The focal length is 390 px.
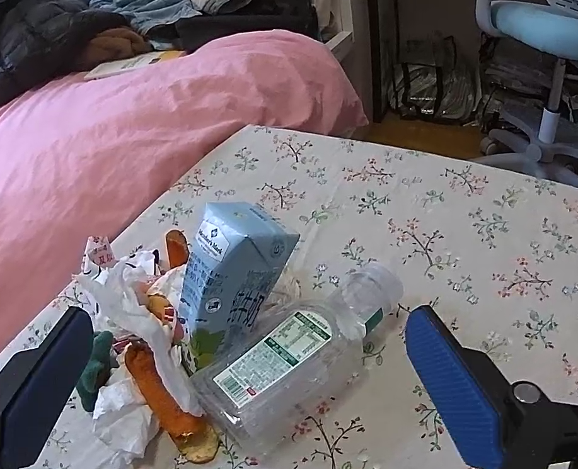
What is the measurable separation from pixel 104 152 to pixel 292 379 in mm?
382

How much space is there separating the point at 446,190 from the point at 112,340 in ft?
1.157

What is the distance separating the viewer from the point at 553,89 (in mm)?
747

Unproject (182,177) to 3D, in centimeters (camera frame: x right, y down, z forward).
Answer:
(-13.1, -7.0, 46.6)

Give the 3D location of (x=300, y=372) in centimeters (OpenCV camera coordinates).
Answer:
(0.8, 7.8, 21.2)

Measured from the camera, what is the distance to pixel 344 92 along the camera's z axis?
742 millimetres

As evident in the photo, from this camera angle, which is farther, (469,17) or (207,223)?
(469,17)

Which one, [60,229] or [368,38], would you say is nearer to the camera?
[60,229]

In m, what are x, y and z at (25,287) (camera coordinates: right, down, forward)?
(-0.263, 0.059, 0.327)

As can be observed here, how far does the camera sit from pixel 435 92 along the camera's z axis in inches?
49.69

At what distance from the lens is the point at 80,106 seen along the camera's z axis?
57.7 cm

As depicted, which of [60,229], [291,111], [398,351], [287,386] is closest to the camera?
[287,386]

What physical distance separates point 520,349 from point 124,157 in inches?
18.51

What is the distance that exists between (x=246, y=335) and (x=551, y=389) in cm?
22.7

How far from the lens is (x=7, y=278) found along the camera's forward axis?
0.321m

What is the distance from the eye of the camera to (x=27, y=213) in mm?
371

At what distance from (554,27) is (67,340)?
83.7cm

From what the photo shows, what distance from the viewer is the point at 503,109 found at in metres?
1.002

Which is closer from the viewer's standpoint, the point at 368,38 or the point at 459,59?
the point at 368,38

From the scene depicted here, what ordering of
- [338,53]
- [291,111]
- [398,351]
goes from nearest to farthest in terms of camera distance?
[398,351]
[291,111]
[338,53]

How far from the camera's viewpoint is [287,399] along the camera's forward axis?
8.41 inches

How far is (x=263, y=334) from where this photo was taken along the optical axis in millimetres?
234

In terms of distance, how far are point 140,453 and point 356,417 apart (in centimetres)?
14.2
